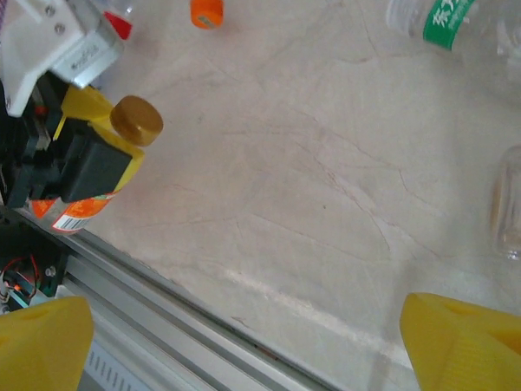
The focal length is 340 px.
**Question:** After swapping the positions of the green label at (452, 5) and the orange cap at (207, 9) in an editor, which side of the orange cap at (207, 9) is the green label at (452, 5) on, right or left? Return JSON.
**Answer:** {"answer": "left"}

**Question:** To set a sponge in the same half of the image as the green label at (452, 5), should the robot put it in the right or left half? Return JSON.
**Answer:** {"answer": "right"}

